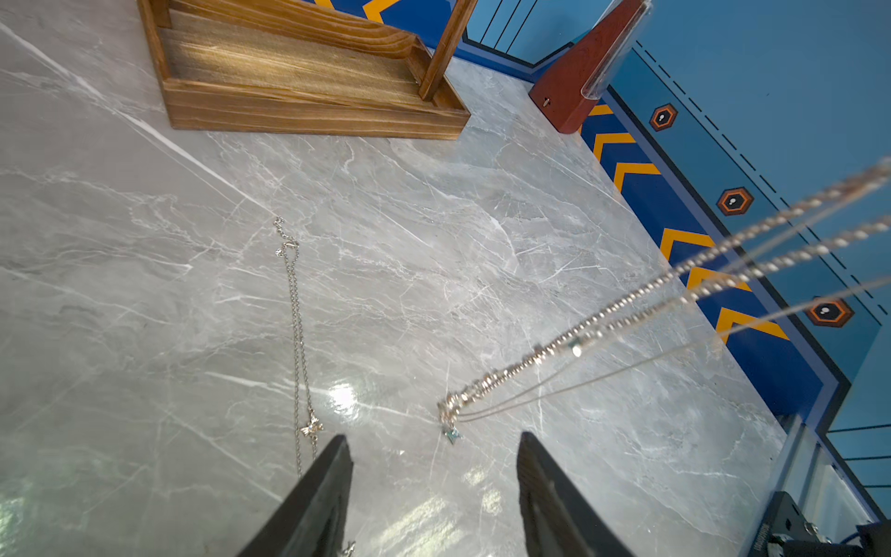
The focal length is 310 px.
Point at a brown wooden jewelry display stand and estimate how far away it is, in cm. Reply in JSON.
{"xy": [283, 66], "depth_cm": 32.6}
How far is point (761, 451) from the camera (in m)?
0.399
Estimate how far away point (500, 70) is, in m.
0.659
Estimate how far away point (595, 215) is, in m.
0.502
